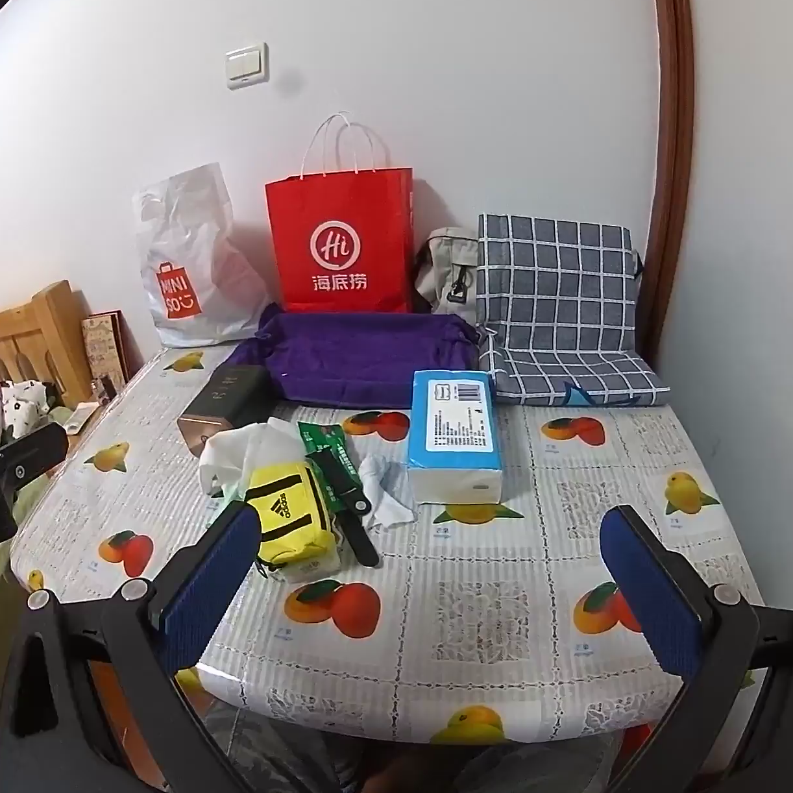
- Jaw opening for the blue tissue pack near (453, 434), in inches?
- about 3.4in
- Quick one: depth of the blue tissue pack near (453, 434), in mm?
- about 391mm
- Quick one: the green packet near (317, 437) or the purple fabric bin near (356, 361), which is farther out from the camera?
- the purple fabric bin
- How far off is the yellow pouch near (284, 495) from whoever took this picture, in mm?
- about 337mm
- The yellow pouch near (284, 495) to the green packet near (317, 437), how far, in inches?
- about 4.3in
